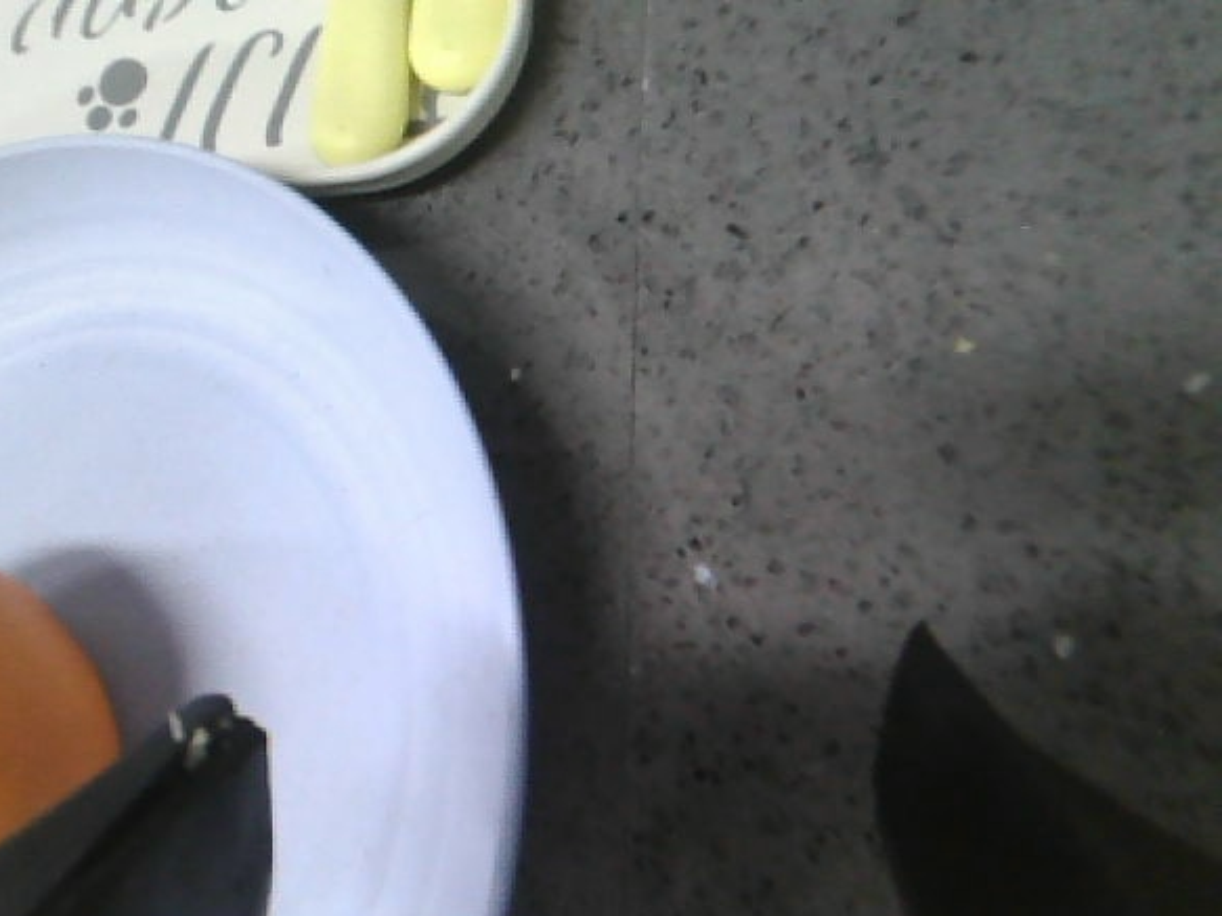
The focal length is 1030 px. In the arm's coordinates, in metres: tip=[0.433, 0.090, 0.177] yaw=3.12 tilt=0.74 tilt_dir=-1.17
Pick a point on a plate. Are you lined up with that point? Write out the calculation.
Plate: pixel (302, 522)
Where the gripper would land if it went straight down: (694, 771)
Offset right in the image ≈ -0.071 m
Offset up in the image ≈ 0.047 m
Image right, in the arm's axes = (cos(yaw), sin(yaw)) = (cos(3.12), sin(3.12)) = (-1.000, 0.022)
Image up, in the arm's axes = (-sin(yaw), cos(yaw)) = (-0.022, -1.000)
Move = offset right × image right + offset up × image up = -0.071 × (-1.000, 0.022) + 0.047 × (-0.022, -1.000) = (0.070, -0.049) m
New position = tip + move = (0.433, 0.090) + (0.070, -0.049) = (0.503, 0.041) m
Length of the move = √(0.070² + (-0.049)²) = 0.085 m
Lined up (within 0.02 m)? 0.085 ≥ 0.02, so no
